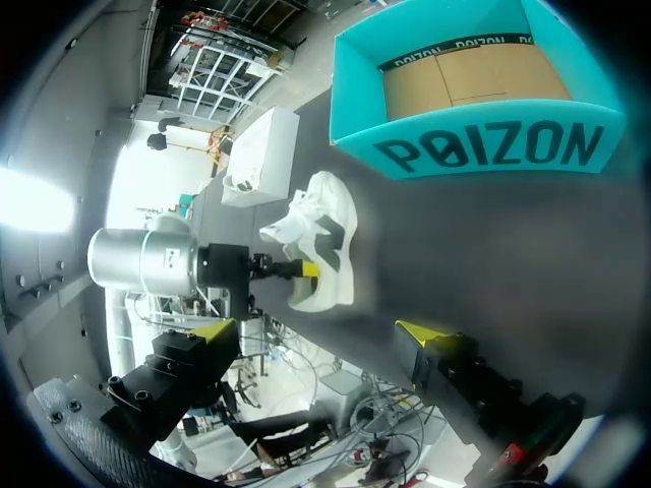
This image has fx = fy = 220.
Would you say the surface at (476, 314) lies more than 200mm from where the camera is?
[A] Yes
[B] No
A

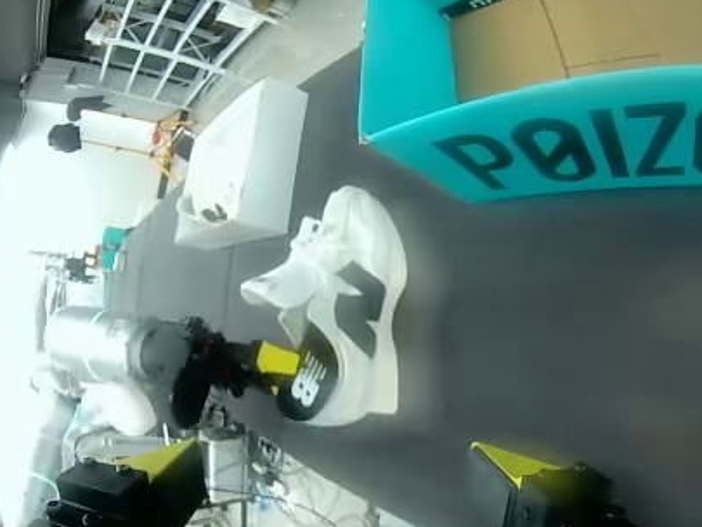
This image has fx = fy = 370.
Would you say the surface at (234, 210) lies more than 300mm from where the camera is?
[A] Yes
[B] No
A

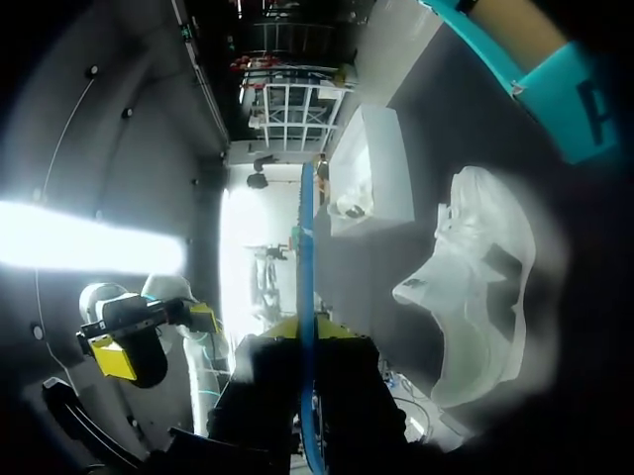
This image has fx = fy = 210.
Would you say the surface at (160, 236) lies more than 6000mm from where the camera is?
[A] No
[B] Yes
A

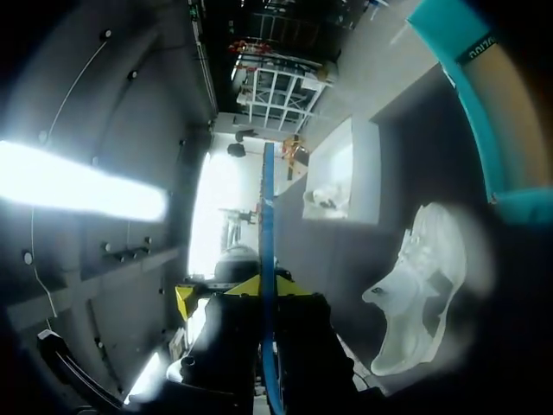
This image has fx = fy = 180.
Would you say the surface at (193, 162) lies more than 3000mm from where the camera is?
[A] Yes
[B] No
A

